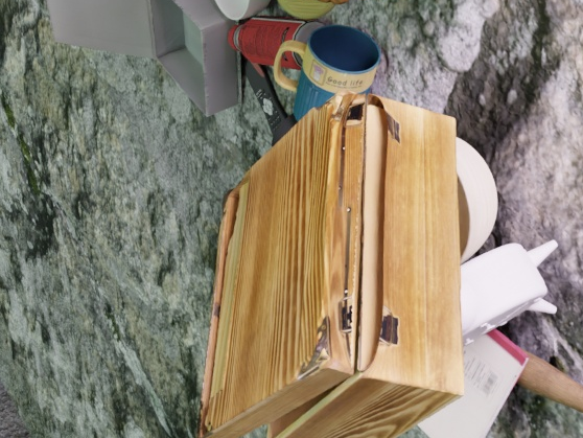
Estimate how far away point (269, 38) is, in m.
1.169
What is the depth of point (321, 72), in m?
1.060
